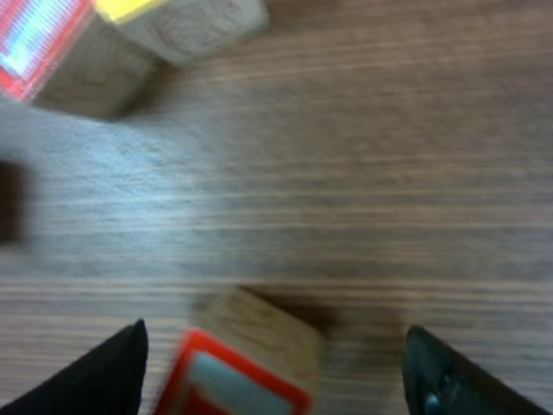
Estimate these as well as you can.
> Camera-to-surface at (290, 280) range?
(A) 2.0cm
(B) 6.0cm
(C) 3.5cm
(D) 10.4cm
(D) 10.4cm
> Along the viewing direction, how far away is the red-faced cube at (242, 375)?
(A) 13.9cm
(B) 4.2cm
(C) 7.6cm
(D) 2.3cm
(C) 7.6cm
> how far the surface at (448, 332) from the surface at (395, 90)
(A) 4.4cm
(B) 6.4cm
(B) 6.4cm
> Report the depth value at the surface at (395, 90).
(A) 16.1cm
(B) 46.4cm
(C) 9.5cm
(D) 27.3cm
(C) 9.5cm
> I'm checking: the surface at (448, 332) further than 14cm from the camera?
(A) No
(B) Yes
(A) No
> camera to the surface at (537, 382) distance pls
(A) 14.2cm
(B) 9.4cm
(B) 9.4cm
> Tell me which of the surface at (431, 377) and the surface at (371, 392) is more distant from the lens.
(A) the surface at (431, 377)
(B) the surface at (371, 392)
(B) the surface at (371, 392)
> Between the red-faced cube at (242, 375) and the surface at (371, 392), how far is it?
(A) 6.6cm
(B) 3.1cm
(C) 4.5cm
(C) 4.5cm
